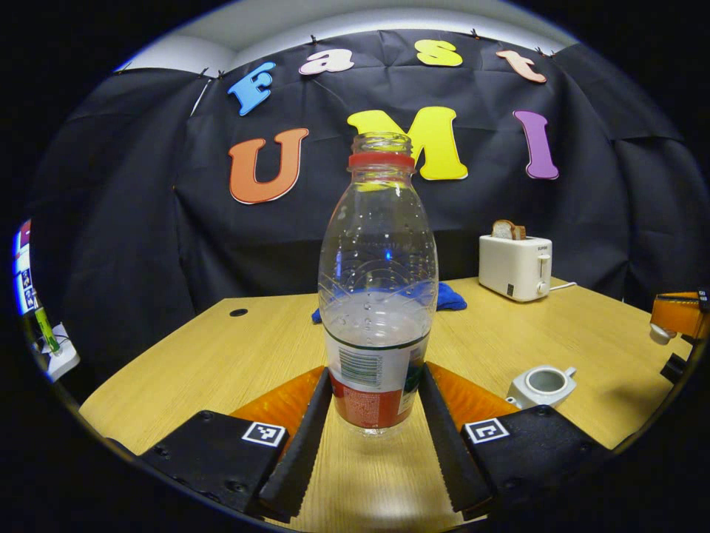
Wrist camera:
The camera sees the surface at <267, 166> at a depth of 26 in.
Out of the surface at <264, 146> and the surface at <280, 346>, the one further from the camera is the surface at <264, 146>.
In this image, the depth of the surface at <269, 146> is roughly 26 in.
The segment joining the surface at <470, 138> and the surface at <267, 166> has a length of 26 in.
Measured from the camera, the surface at <470, 138> is 24 in away.
The direct distance between the surface at <557, 239> and the surface at <264, 146> works out to 42 in.
The distance from the surface at <183, 243> to the surface at <269, 146> is 19 in.
